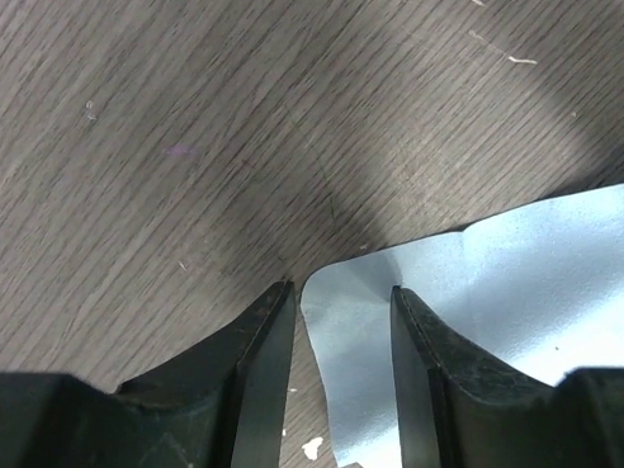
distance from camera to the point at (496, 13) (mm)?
It's 124 mm away.
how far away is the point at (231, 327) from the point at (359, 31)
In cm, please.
7.9 cm
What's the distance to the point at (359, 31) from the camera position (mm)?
Roughly 125 mm.
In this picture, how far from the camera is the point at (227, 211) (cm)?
The camera is 14.2 cm from the point at (227, 211).
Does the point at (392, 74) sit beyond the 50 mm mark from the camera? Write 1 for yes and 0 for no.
1
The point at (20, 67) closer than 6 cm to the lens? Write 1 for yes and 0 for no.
0
